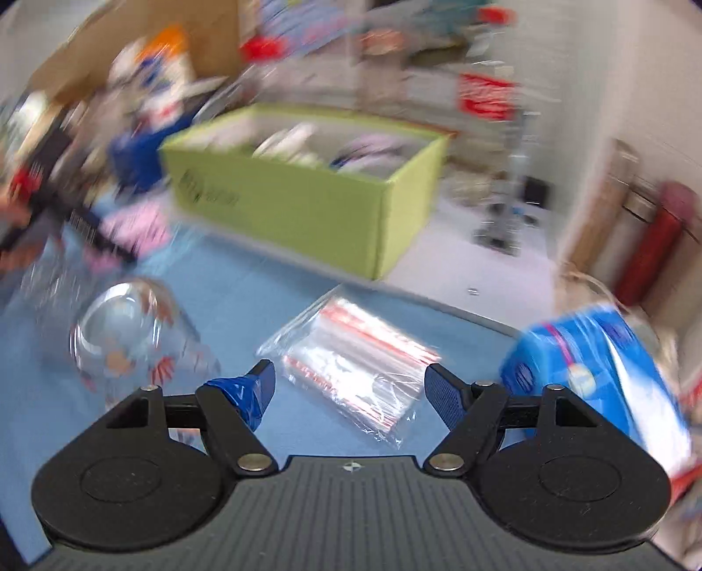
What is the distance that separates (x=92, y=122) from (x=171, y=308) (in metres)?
0.543

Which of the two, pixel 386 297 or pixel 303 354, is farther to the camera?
pixel 386 297

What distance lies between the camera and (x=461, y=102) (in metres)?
0.300

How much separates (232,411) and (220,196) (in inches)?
10.77

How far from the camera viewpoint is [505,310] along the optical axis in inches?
10.18

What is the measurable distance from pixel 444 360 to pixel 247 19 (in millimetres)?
603

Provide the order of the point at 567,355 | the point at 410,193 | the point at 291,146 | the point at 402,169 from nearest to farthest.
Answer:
the point at 567,355, the point at 402,169, the point at 410,193, the point at 291,146

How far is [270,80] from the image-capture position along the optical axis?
0.387 m

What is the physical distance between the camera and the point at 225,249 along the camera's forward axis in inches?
12.91

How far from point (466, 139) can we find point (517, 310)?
20.1 cm

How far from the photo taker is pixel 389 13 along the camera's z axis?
1.150 ft

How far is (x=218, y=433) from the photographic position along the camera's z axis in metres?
0.064

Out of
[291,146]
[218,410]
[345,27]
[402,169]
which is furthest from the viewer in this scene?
[345,27]

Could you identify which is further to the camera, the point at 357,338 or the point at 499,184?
the point at 499,184

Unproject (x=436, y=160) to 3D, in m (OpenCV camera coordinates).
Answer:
(0.084, -0.126, 0.304)

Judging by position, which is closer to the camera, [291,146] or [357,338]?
[357,338]

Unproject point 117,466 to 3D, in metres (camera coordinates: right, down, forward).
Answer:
(-0.046, 0.035, 0.045)

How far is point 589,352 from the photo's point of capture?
16.5cm

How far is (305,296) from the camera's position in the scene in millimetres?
281

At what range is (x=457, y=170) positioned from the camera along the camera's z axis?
365mm

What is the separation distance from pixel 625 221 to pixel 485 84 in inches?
12.20

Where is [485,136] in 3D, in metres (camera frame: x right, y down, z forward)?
(0.146, -0.165, 0.311)

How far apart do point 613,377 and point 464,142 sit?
29.0 cm
